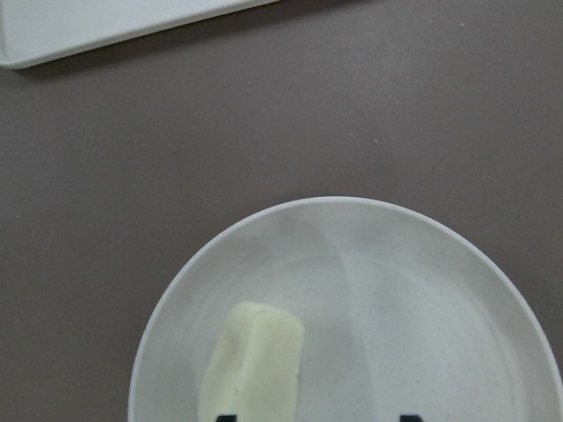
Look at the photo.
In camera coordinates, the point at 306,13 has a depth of 25.9 centimetres.
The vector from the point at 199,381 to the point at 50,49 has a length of 23.2 centimetres.
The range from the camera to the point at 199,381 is 21.9 centimetres.
